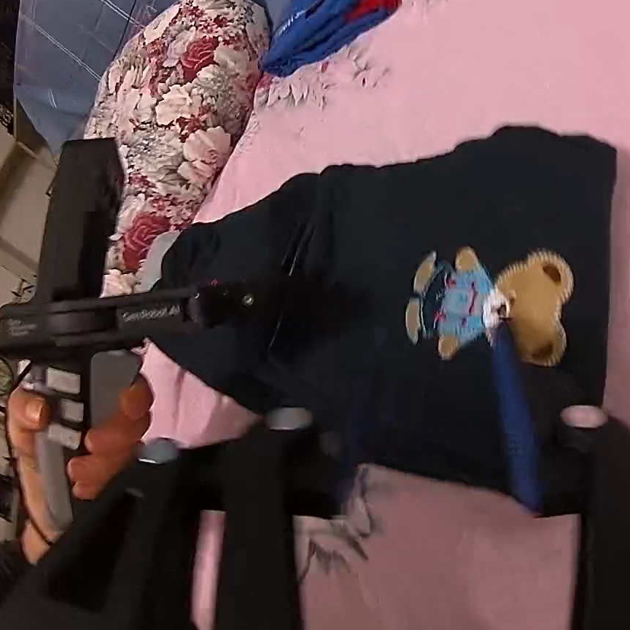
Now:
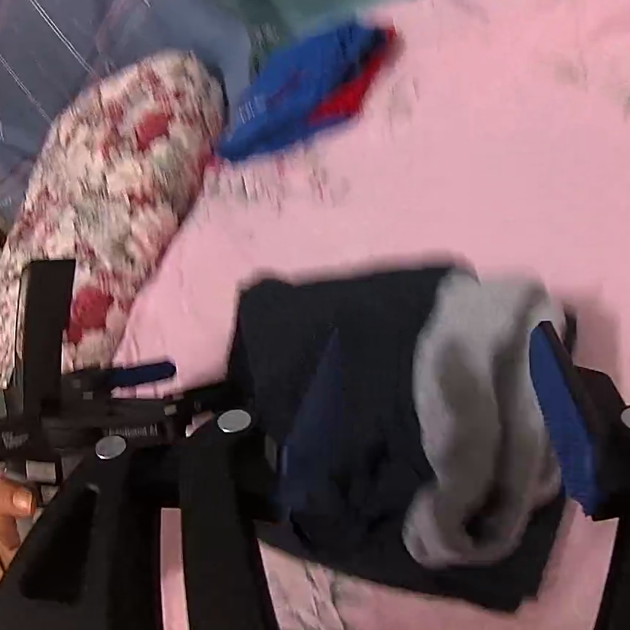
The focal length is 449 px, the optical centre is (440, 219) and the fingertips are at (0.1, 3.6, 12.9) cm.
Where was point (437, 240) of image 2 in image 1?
[481, 101]
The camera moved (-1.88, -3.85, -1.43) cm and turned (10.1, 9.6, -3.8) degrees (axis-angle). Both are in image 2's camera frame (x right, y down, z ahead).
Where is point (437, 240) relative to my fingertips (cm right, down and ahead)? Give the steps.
In image 1: (481, 101)
Lens distortion: small
With the camera's turn undone = (481, 101) rotated by (-10.1, -9.6, 3.8) degrees = (410, 183)
Disparity in y = 183 − 240 = -57 px
Pixels from centre = 183 − 219 = -36 px
Depth = (focal length × move down − pixels from centre × move ahead) ÷ disparity = (449 × (-3.85) − (-36) × (-1.43)) ÷ (-57) = (-1728.65 − 51.48) ÷ (-57) = -1780.13 ÷ (-57) = 31.2 cm
Right of the camera = (x − centre x) × depth ÷ focal length = (437 − 440) × 31.2 ÷ 449 = -0.2 cm
Down from the camera = (y − centre y) × depth ÷ focal length = (240 − 219) × 31.2 ÷ 449 = 1.5 cm
From the fingertips = (right, down, depth) − fingertips = (-0.2, 1.5, 31.2) − (0.1, 3.6, 12.9) = (-0.3, -2.1, 18.3) cm
Between the fingers? no
